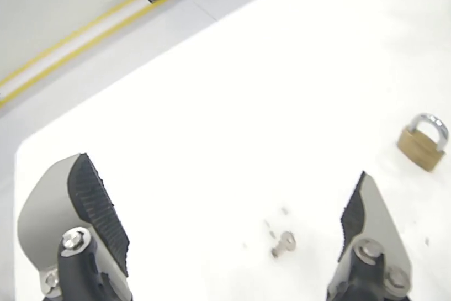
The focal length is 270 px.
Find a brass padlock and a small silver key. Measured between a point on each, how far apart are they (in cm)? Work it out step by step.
Brass padlock: at (423, 141), depth ~ 25.5 cm
Small silver key: at (283, 243), depth ~ 27.2 cm
Gap across the image ~ 17.2 cm
Depth gap = 27.2 - 25.5 = 1.7 cm
Total distance = sqrt(gap across the image**2 + depth gap**2) = sqrt(17.2**2 + 1.7**2) = 17.3 cm
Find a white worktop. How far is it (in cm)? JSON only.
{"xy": [343, 10], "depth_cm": 42.1}
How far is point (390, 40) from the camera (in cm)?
36.6
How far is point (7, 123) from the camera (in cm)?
165.3
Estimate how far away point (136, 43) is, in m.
1.69
